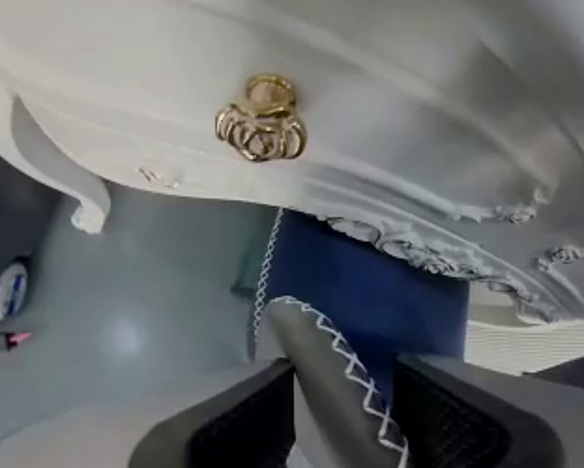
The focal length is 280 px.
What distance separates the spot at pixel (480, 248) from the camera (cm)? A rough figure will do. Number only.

21

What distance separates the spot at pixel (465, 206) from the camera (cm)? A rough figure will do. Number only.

15

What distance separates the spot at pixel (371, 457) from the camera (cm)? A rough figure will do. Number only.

7

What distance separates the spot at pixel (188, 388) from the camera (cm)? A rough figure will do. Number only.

7

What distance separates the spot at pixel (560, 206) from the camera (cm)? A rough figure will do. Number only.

12

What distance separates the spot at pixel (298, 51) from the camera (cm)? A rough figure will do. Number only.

7

